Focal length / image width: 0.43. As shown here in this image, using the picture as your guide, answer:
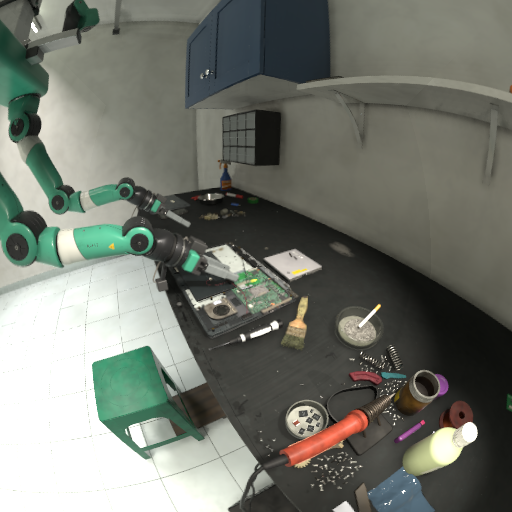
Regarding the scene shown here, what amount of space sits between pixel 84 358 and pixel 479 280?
200.8 cm

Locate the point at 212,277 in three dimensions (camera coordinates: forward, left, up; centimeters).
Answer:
(57.8, 11.5, -5.7)

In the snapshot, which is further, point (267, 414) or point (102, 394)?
point (102, 394)

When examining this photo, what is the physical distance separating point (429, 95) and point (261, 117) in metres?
0.809

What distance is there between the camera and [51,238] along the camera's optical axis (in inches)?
10.41

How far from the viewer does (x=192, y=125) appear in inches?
79.29

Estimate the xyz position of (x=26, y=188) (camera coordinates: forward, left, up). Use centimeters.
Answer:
(126.7, 224.5, 66.0)

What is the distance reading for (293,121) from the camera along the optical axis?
964mm

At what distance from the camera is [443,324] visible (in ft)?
1.364

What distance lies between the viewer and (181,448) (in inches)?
27.66

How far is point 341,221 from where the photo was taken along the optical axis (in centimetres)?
91.6

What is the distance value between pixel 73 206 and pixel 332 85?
871mm

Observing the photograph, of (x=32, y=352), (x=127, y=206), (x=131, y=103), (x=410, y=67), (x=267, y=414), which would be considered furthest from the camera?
(x=127, y=206)

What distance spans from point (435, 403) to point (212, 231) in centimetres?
89.1

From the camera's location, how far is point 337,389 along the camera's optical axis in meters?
0.316

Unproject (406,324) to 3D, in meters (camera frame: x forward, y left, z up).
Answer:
(0.435, -0.363, -0.165)

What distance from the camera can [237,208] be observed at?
1.152m

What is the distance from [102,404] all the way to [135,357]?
226 millimetres

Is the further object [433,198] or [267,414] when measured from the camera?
[433,198]

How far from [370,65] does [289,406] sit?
1.041 m

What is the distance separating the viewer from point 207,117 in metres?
1.764

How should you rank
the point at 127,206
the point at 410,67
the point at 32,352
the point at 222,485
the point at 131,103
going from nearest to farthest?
the point at 410,67
the point at 222,485
the point at 32,352
the point at 131,103
the point at 127,206

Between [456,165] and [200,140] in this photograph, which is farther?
[200,140]
